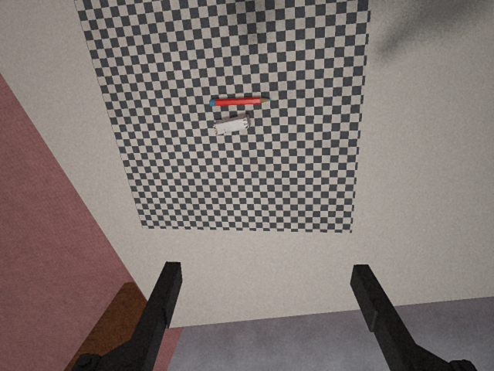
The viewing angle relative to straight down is 29°.
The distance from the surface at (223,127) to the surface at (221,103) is 3 centimeters.
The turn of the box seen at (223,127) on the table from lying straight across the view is 15°.
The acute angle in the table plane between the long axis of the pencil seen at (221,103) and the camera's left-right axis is 5°.
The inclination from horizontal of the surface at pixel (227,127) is 1°.
